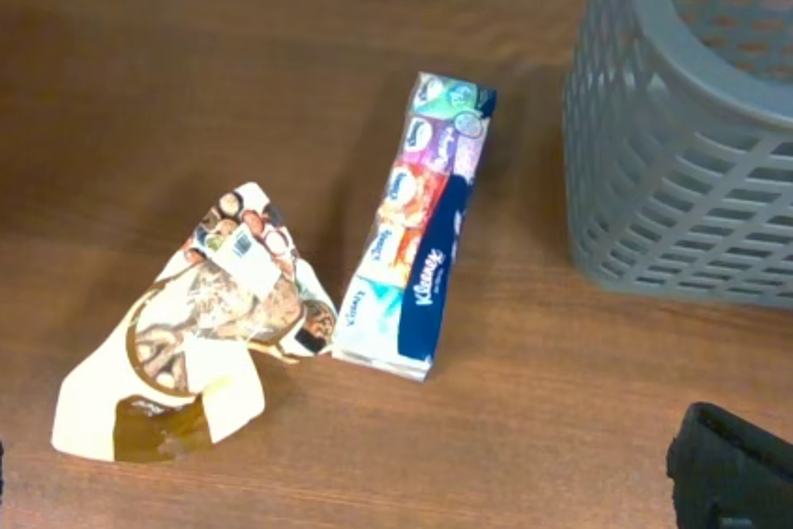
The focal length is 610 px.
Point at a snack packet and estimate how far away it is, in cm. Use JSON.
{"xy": [160, 394], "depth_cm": 42.3}
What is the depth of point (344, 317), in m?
0.44
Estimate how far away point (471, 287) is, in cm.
51.0
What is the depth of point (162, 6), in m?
0.67
